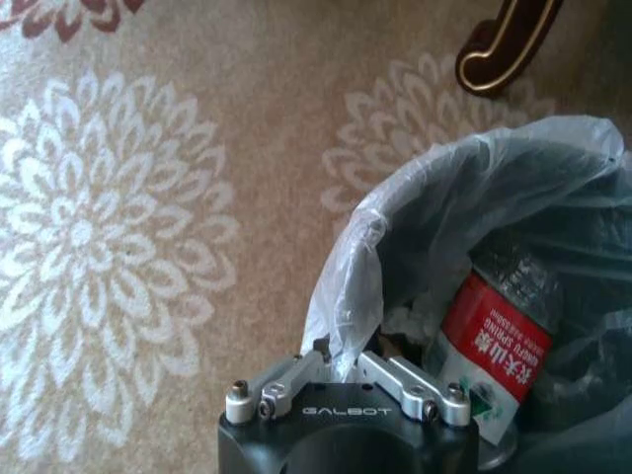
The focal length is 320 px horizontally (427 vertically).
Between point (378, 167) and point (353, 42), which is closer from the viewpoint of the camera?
point (378, 167)

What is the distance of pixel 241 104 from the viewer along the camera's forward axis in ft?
1.88

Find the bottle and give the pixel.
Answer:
(493, 346)

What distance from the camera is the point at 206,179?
0.53 m

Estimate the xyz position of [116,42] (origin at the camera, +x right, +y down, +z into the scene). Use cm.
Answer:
(-38.3, -27.8, 59.8)

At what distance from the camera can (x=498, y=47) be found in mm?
511

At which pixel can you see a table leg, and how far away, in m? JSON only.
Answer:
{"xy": [504, 44], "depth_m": 0.502}

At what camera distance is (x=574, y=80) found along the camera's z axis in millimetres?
605

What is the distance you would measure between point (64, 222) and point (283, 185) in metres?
0.34

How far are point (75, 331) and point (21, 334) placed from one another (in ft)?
0.23

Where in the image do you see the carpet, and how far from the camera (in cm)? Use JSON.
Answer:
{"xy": [148, 218], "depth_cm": 50.7}

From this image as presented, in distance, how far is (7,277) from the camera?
0.46 m

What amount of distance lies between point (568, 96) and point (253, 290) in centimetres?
63.1

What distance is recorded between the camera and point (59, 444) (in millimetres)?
412

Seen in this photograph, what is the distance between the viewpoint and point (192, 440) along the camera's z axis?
1.368 ft

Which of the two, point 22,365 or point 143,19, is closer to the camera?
point 22,365

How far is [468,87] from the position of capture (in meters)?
0.58

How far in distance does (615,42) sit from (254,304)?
2.571ft

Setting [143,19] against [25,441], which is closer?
[25,441]

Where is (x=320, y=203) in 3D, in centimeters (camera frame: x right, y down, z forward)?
(0.0, -4.4, 52.1)
